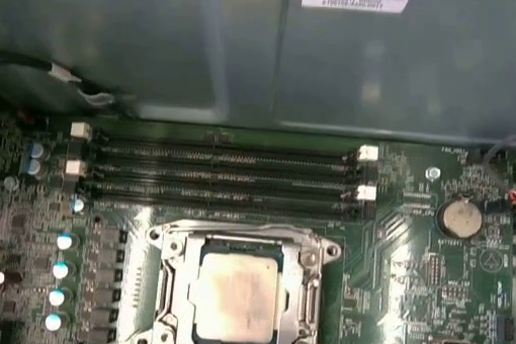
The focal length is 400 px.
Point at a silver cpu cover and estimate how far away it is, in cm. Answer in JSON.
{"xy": [238, 298], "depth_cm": 20.1}
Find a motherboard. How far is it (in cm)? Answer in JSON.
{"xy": [120, 260], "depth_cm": 21.1}
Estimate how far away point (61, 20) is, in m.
0.142
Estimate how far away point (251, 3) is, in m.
0.120
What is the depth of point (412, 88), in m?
0.163
